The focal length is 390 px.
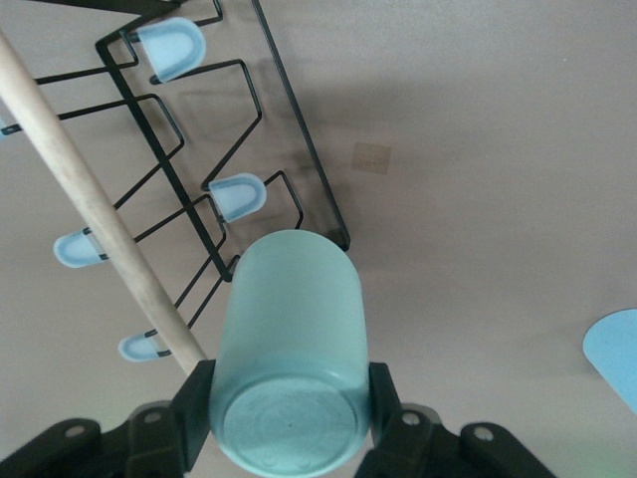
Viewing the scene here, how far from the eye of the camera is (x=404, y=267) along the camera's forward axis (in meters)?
0.36

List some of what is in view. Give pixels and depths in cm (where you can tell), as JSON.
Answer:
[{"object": "cup", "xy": [294, 319], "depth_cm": 14.1}, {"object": "rack wire", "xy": [306, 129]}]

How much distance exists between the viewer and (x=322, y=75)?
0.29m

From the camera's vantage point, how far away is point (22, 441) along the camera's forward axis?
580mm

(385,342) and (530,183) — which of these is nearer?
(530,183)

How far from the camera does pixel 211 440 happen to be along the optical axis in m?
0.49

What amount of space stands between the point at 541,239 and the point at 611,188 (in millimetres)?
63

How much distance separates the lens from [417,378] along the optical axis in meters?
0.42

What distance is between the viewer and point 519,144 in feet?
0.97

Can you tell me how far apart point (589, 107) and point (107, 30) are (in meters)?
0.37

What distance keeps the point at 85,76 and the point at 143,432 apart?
0.992 feet

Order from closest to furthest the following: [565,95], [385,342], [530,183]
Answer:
[565,95] → [530,183] → [385,342]

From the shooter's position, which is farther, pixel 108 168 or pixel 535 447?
pixel 535 447

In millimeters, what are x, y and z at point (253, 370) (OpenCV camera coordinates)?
(-22, 42, 125)

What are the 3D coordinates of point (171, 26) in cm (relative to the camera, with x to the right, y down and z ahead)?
(-5.9, -8.5, 15.2)

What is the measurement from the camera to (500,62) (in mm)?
272

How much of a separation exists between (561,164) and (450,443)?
10.61 inches

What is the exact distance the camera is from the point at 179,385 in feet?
1.54
